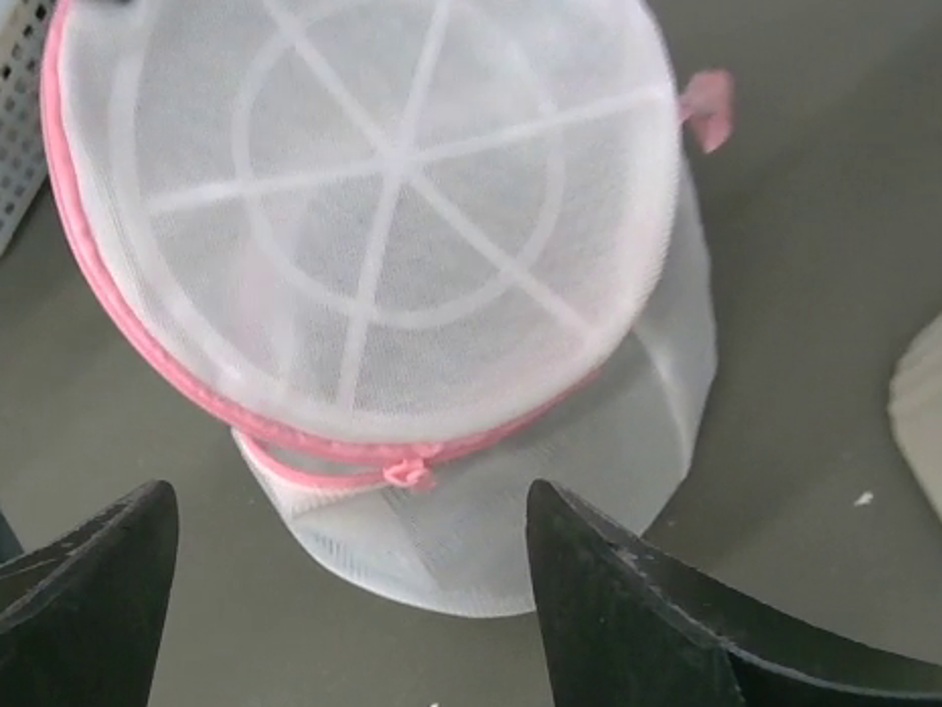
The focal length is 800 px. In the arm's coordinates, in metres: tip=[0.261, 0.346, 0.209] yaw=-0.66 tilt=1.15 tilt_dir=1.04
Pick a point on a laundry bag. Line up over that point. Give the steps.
Laundry bag: at (363, 152)
Where the gripper would land: (444, 541)
Gap right in the image: about -0.007 m
Gap up in the image: about 0.094 m
Image right, in the arm's axes = (cos(yaw), sin(yaw)) = (cos(-0.66), sin(-0.66)) = (0.790, -0.613)
Image up, in the arm's axes = (-sin(yaw), cos(yaw)) = (0.613, 0.790)
Move = gap right * image right + gap up * image up = -0.007 * (0.790, -0.613) + 0.094 * (0.613, 0.790) = (0.052, 0.079) m
Target = tip + move = (0.261, 0.346) + (0.052, 0.079) = (0.313, 0.425) m
Length of the move = sqrt(0.052^2 + 0.079^2) = 0.095 m
Lined up to begin with (within 0.02 m)? 0.095 >= 0.02, so no
